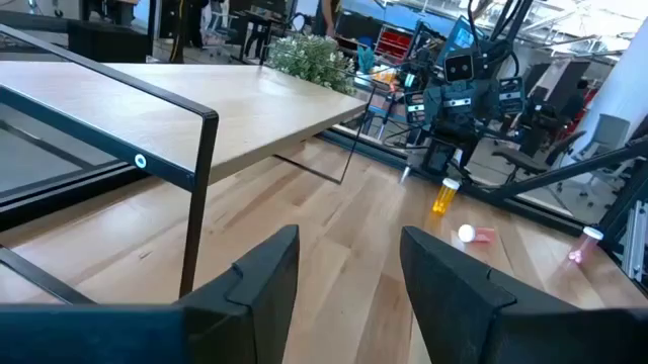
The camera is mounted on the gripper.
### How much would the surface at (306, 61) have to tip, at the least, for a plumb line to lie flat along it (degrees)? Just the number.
20

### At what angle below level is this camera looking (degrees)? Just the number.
23

